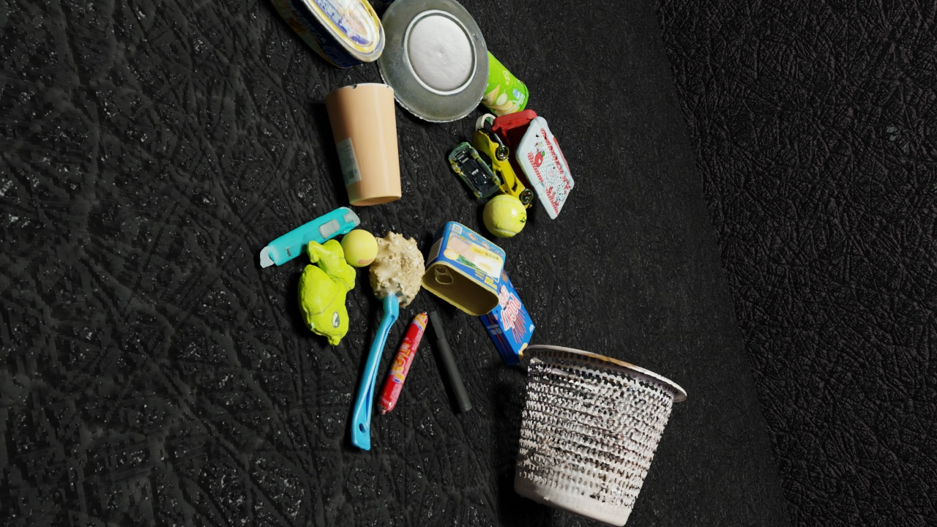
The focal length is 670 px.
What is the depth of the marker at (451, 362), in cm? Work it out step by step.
Edge pixels: (430, 312), (467, 412)
Real size across the view ≈ 13.0 cm
Size in pixels = √((467 − 430)² + (412 − 312)²) = 107 px
Depth = focal length × real size ÷ size in pixels = 670 × 13.0 ÷ 107 = 81.4 cm
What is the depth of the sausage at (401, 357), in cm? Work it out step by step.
Edge pixels: (421, 312), (382, 414)
Real size across the view ≈ 12.2 cm
Size in pixels = √((421 − 382)² + (414 − 312)²) = 109 px
Depth = focal length × real size ÷ size in pixels = 670 × 12.2 ÷ 109 = 75.0 cm
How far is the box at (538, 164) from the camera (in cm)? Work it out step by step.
Edge pixels: (495, 117), (557, 217)
Real size across the view ≈ 18.9 cm
Size in pixels = √((557 − 495)² + (217 − 117)²) = 118 px
Depth = focal length × real size ÷ size in pixels = 670 × 18.9 ÷ 118 = 107.3 cm
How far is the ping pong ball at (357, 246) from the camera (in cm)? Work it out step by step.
Edge pixels: (359, 229), (359, 267)
Real size across the view ≈ 4.1 cm
Size in pixels = 267 − 229 = 38 px
Depth = focal length × real size ÷ size in pixels = 670 × 4.1 ÷ 38 = 72.3 cm
